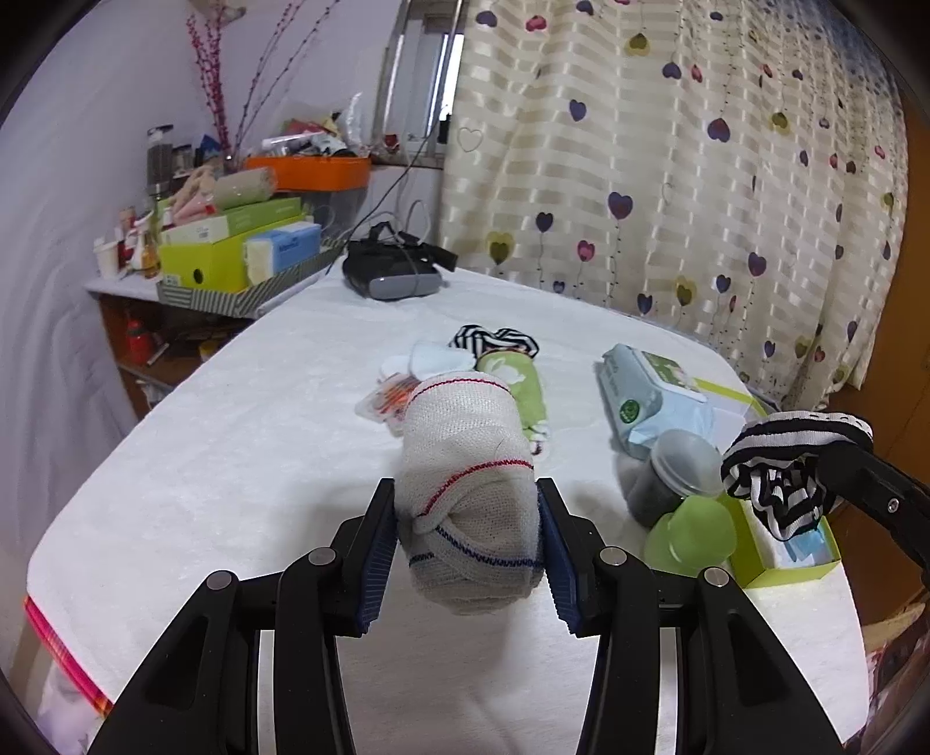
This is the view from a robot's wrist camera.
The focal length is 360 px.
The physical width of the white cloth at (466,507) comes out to 4.1 centimetres.
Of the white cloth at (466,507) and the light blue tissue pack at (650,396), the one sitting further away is the light blue tissue pack.
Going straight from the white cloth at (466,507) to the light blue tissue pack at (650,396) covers 26.3 centimetres.
